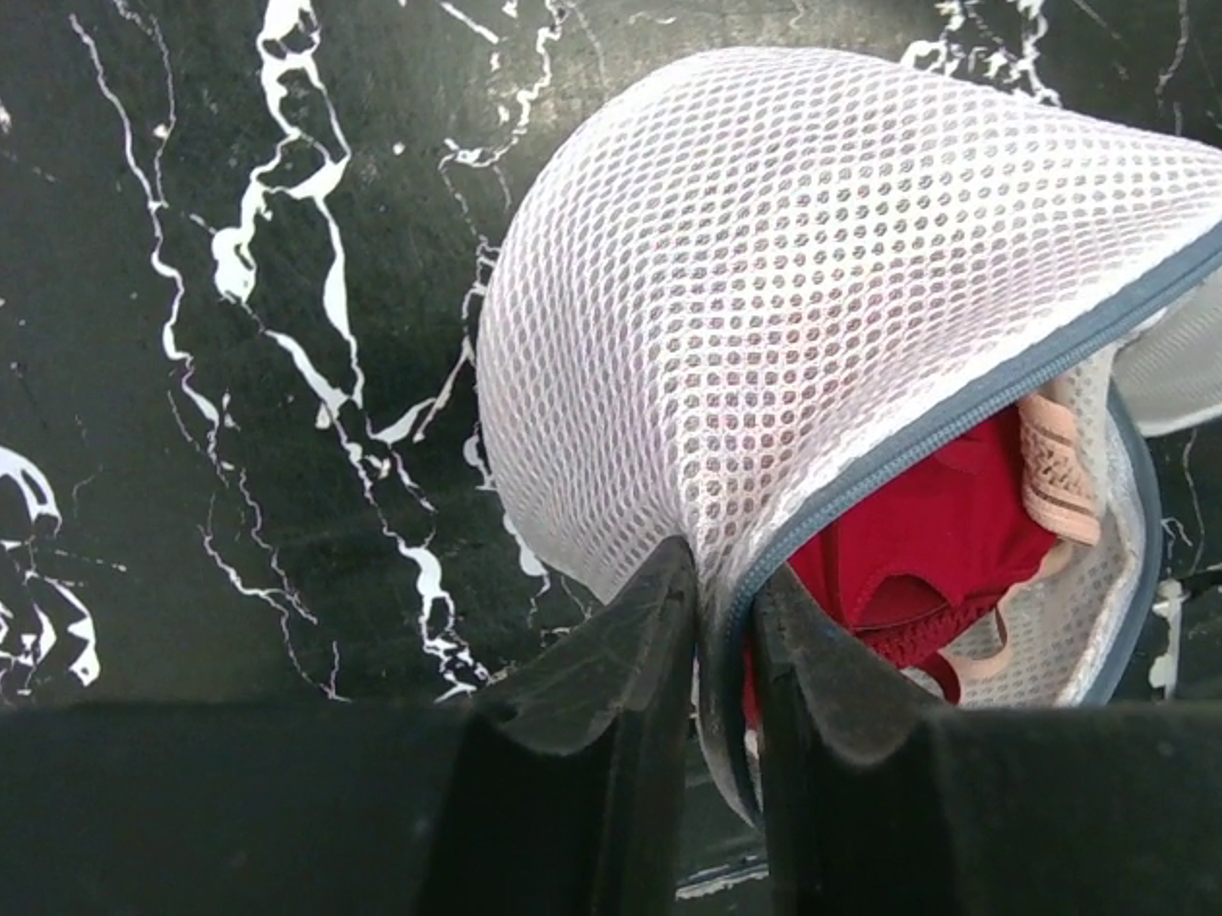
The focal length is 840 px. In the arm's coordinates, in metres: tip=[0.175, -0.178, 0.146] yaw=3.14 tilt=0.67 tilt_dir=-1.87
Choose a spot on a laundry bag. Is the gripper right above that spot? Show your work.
Laundry bag: pixel (847, 252)
Spot straight below the gripper: (633, 418)
Gap right in the image ≈ 0.023 m
Gap up in the image ≈ 0.053 m
Image right, in the arm's axes = (cos(yaw), sin(yaw)) = (cos(3.14), sin(3.14)) = (-1.000, 0.002)
Image up, in the arm's axes = (-sin(yaw), cos(yaw)) = (-0.002, -1.000)
Move = gap right × image right + gap up × image up = 0.023 × (-1.000, 0.002) + 0.053 × (-0.002, -1.000) = (-0.023, -0.053) m
New position = tip + move = (0.175, -0.178) + (-0.023, -0.053) = (0.152, -0.231) m
Length of the move = √((-0.023)² + (-0.053)²) = 0.058 m
Lined up (within 0.02 m)? 0.058 ≥ 0.02, so no
